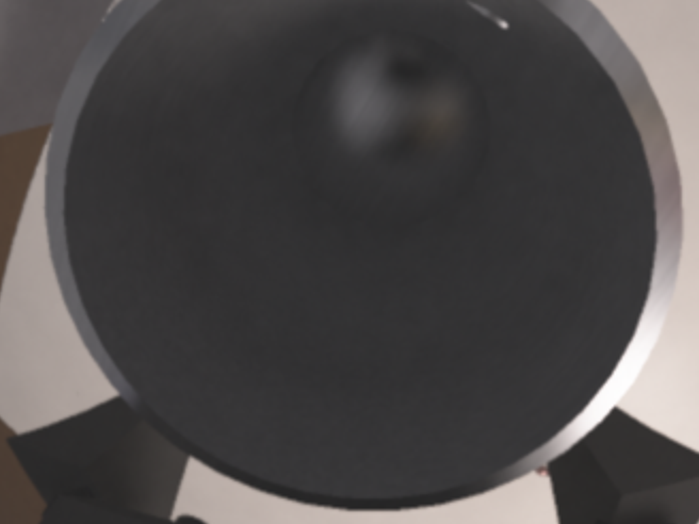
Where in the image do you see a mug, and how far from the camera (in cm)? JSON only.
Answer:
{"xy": [359, 203], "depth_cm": 14.6}

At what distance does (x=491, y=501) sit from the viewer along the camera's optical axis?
203mm

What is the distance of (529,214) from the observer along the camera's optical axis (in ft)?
0.274

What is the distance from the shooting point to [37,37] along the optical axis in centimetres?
37.3

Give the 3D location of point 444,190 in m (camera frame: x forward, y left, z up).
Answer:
(0.141, -0.029, 0.022)

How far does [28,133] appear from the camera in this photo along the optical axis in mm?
1163

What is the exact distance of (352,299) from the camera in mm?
103

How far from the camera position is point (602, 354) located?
47 mm

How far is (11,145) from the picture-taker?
46.84 inches

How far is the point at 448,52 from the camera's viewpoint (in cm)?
12.3

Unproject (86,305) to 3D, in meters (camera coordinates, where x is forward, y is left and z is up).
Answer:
(0.049, 0.031, -0.006)
